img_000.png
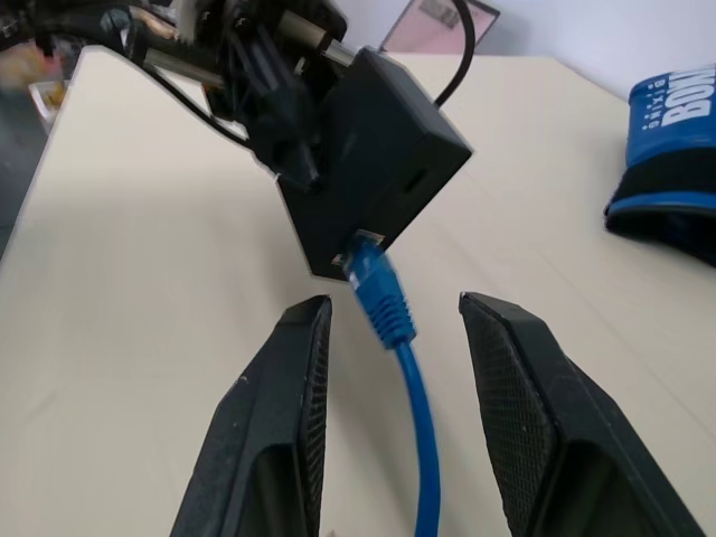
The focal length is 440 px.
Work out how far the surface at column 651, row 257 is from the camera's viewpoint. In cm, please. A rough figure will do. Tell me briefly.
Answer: About 39cm from the camera.
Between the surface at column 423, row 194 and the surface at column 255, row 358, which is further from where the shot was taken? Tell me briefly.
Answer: That would be the surface at column 423, row 194.
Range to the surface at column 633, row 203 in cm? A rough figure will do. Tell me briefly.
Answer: Its depth is about 37cm.
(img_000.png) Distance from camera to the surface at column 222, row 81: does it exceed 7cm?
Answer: yes
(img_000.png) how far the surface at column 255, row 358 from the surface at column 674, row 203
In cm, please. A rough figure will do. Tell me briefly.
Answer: About 39cm, straight-line.
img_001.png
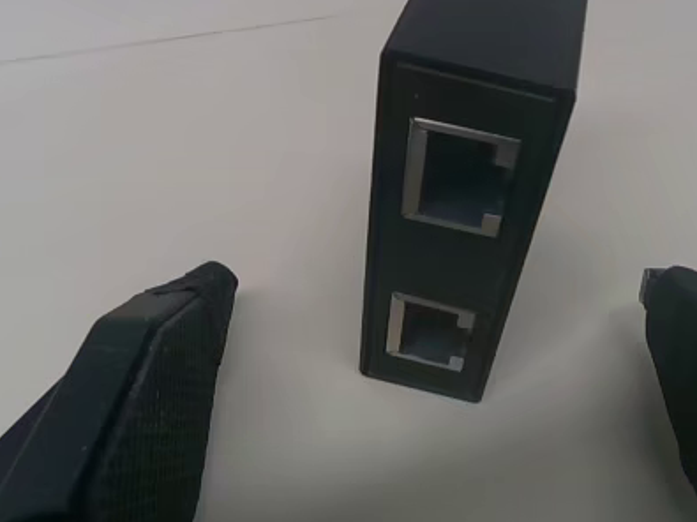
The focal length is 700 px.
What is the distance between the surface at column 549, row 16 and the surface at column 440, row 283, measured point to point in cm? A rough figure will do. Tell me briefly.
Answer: About 3cm.
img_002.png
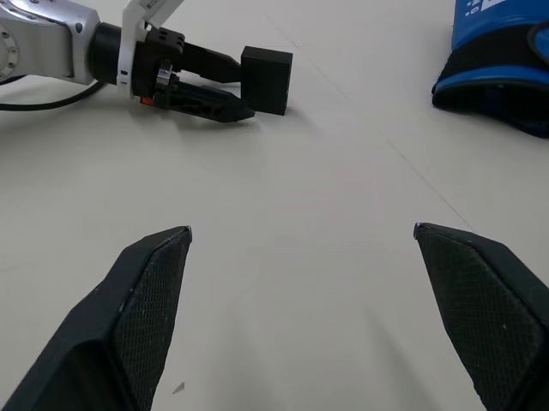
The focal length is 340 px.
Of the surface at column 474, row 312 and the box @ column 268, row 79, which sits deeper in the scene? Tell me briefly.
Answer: The box @ column 268, row 79 is farther.
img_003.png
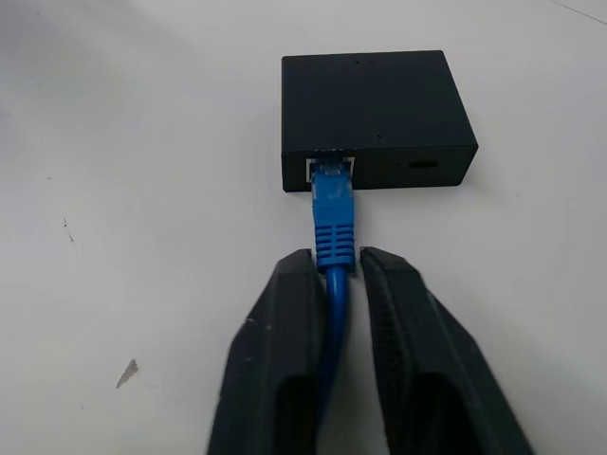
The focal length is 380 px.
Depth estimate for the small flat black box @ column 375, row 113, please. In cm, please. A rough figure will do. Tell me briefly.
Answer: Approximately 12cm.
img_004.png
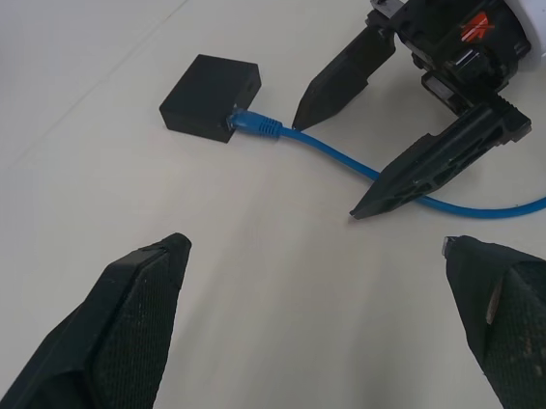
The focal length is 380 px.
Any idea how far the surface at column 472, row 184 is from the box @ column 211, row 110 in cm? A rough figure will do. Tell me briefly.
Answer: About 15cm, straight-line.
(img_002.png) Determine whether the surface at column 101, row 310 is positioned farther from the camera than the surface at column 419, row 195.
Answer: no
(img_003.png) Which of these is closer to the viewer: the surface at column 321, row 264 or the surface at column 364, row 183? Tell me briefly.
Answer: Should be the surface at column 321, row 264.
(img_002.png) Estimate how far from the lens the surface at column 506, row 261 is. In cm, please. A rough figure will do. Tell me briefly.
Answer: The camera is 7cm from the surface at column 506, row 261.
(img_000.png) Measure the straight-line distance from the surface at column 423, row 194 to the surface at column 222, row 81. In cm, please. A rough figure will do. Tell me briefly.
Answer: About 9cm apart.
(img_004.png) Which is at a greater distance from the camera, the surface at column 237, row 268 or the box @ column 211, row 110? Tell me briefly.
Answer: The box @ column 211, row 110.
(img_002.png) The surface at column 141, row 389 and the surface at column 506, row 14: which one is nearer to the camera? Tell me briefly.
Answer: The surface at column 141, row 389, I think.
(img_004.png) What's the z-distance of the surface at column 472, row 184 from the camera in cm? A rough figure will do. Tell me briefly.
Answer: It's roughly 19cm from the lens.
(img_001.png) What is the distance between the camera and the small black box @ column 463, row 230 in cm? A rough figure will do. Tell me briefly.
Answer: The small black box @ column 463, row 230 sits about 8cm away.
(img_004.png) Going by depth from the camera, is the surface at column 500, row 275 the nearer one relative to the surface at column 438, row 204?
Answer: yes
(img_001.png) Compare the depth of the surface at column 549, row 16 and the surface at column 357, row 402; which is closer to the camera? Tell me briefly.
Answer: The closer one is the surface at column 549, row 16.
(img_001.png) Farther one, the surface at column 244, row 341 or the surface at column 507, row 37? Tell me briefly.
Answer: The surface at column 244, row 341 lies farther out.
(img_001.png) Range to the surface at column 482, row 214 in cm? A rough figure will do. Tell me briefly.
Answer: Roughly 7cm.
